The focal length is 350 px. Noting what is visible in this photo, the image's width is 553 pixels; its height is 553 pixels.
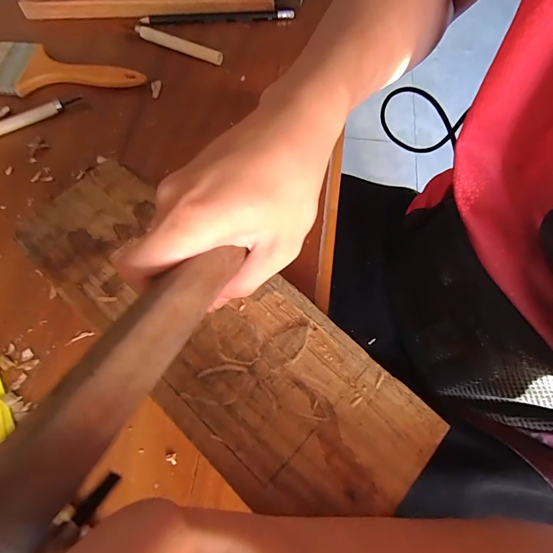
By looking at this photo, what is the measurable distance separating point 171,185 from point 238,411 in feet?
0.447

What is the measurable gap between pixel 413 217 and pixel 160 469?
0.342 metres

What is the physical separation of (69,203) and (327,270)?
0.688 ft

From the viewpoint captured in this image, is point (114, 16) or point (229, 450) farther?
point (114, 16)

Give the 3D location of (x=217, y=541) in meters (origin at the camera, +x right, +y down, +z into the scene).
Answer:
(-0.023, 0.101, 0.136)

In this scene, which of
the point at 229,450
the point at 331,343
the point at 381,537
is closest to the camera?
the point at 381,537

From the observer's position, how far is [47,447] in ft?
0.384

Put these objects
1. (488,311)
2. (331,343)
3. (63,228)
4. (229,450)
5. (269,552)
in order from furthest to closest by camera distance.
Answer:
(488,311) > (63,228) > (331,343) > (229,450) > (269,552)

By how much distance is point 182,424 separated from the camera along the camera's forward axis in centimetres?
21.1

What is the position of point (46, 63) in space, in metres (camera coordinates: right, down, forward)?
(-0.243, -0.226, 0.362)

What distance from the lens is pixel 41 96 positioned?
1.185ft

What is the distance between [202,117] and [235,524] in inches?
13.25

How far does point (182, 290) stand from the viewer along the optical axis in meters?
0.168

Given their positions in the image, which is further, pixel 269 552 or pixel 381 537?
pixel 381 537

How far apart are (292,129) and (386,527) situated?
0.684 ft

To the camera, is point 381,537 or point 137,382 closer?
point 137,382

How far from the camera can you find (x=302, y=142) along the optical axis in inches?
7.31

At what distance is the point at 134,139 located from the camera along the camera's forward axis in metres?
0.344

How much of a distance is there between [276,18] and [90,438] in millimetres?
455

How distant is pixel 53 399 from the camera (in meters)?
0.127

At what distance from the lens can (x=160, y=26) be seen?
400mm

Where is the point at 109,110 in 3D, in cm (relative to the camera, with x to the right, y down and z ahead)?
(-17.3, -17.2, 35.7)

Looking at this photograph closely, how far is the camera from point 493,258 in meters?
0.272
